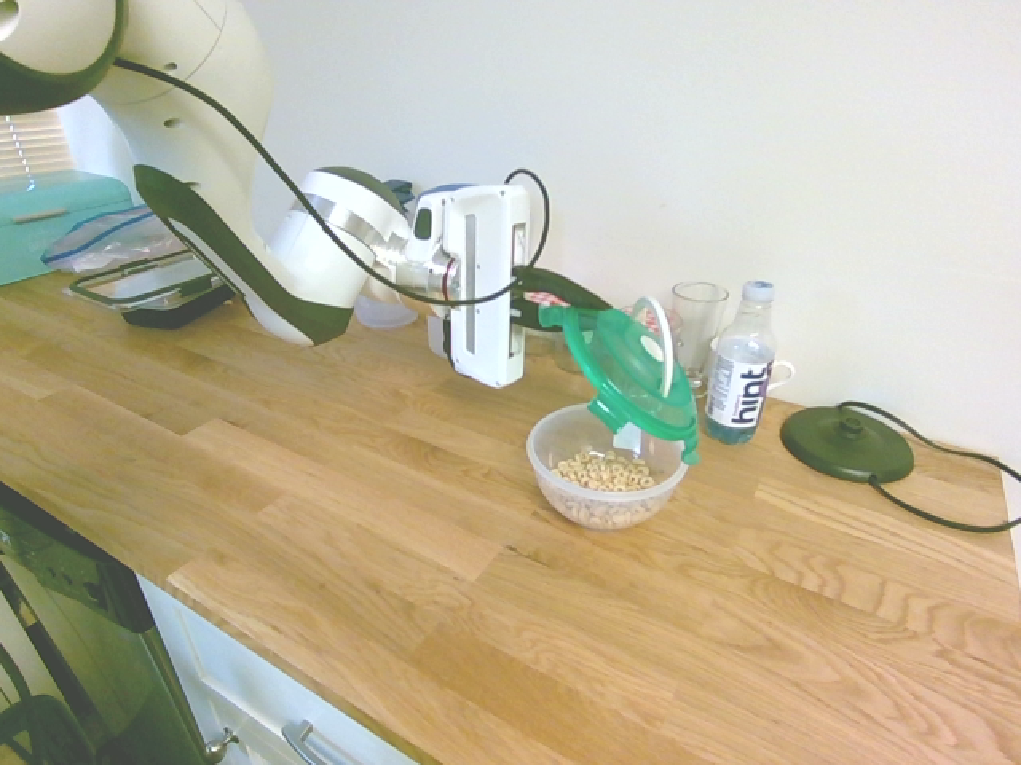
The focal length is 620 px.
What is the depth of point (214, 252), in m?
0.472
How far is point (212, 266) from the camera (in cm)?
50.5
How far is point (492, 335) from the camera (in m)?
0.613
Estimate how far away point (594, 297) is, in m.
0.550
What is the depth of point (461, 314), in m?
0.631
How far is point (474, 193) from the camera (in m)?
0.568
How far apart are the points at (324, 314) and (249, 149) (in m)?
0.176
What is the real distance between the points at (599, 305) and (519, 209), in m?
0.121
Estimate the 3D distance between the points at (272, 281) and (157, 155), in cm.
13.5
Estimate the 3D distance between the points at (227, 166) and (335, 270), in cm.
16.3
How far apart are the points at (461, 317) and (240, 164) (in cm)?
25.8
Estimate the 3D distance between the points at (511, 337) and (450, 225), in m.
0.125
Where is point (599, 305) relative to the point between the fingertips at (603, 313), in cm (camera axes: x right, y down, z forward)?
-0.6, -0.6, -1.1
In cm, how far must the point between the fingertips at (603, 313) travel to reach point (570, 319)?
3.1
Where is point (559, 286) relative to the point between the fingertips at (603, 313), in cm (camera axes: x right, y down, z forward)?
-3.9, -2.6, 1.1
